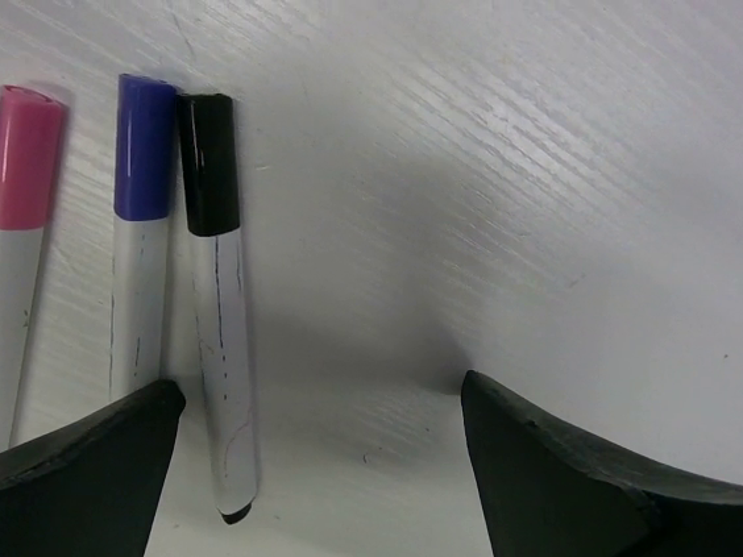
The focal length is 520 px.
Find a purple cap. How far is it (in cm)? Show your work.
Position in the image: (145, 99)
Edges: (141, 221), (147, 77)
Size in the image = sqrt((147 - 141)^2 + (221 - 77)^2) = 144 px
True size ≈ 3.1 cm
Depth = focal length * true size / size in the image = 520 * 3.1 / 144 = 11.2 cm
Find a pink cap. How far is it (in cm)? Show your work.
Position in the image: (28, 125)
Edges: (14, 230), (34, 91)
Size in the image = sqrt((34 - 14)^2 + (230 - 91)^2) = 140 px
True size ≈ 3.2 cm
Depth = focal length * true size / size in the image = 520 * 3.2 / 140 = 11.9 cm
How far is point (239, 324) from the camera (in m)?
0.14
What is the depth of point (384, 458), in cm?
16.4
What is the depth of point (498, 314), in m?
0.14
